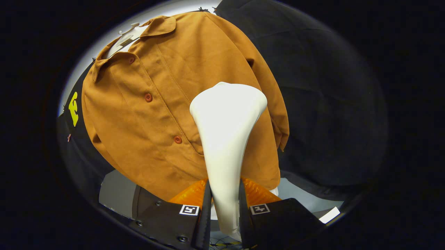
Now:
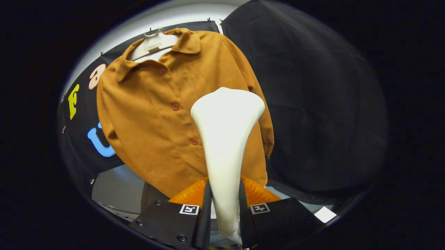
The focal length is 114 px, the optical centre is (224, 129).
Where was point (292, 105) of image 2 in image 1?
[307, 87]
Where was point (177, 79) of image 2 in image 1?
[148, 64]
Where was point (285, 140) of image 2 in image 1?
[301, 127]
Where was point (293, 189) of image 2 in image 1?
[308, 181]
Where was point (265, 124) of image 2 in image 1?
[276, 109]
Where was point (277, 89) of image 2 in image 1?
[288, 69]
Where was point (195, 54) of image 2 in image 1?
[169, 33]
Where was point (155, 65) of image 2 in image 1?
[124, 55]
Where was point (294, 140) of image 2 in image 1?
[311, 127]
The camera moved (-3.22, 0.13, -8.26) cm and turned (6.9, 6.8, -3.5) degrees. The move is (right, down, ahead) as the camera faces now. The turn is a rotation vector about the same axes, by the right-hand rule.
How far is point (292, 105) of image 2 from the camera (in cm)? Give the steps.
Match in image 1: (307, 87)
Lens distortion: too large to triangulate
Estimated depth: about 56.6 cm
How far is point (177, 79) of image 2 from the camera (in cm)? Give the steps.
Match in image 1: (148, 64)
Lens distortion: too large to triangulate
Estimated depth: about 20.9 cm
